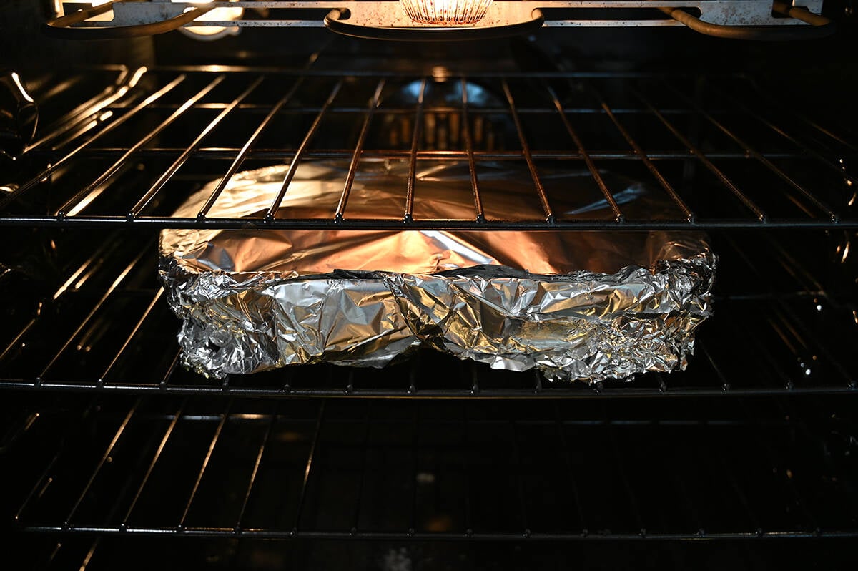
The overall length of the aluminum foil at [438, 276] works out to 37.0 centimeters.
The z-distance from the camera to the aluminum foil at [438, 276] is 76.5 centimeters.
